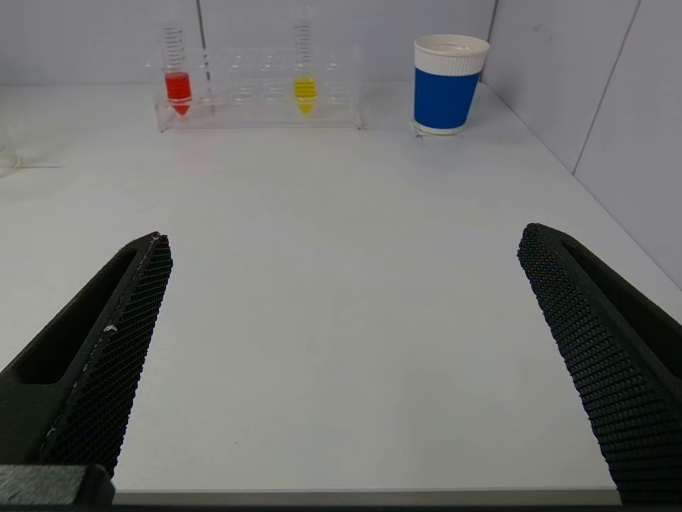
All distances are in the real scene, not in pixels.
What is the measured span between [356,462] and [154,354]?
13.1cm

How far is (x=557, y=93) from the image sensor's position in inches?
19.25

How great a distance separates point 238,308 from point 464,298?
0.151 m

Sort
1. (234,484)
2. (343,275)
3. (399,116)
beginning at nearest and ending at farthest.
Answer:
(234,484) → (343,275) → (399,116)

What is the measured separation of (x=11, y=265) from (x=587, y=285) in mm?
370

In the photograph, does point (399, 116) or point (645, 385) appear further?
point (399, 116)

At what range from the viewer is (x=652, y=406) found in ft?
0.256

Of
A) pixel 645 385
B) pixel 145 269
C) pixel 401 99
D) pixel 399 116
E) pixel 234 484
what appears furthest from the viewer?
pixel 401 99

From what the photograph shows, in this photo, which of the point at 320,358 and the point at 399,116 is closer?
the point at 320,358

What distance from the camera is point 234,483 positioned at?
207 mm

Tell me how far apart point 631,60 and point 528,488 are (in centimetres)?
33.9

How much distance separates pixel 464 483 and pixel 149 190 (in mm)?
349

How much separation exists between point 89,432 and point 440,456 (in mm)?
185

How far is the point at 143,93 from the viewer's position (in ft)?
2.034

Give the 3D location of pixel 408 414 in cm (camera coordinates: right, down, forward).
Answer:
(3.4, 8.2, 24.1)

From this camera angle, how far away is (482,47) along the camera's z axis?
19.45 inches

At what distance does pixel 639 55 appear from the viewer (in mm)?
372

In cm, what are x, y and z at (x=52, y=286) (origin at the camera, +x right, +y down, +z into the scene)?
(-20.1, 2.1, 30.7)

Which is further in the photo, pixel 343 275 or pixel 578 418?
pixel 343 275

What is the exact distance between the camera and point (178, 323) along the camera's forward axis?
0.936 feet

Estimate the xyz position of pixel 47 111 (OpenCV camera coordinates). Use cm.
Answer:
(-37.8, -18.6, 56.9)

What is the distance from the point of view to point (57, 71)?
25.30 inches

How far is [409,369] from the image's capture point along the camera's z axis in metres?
0.265
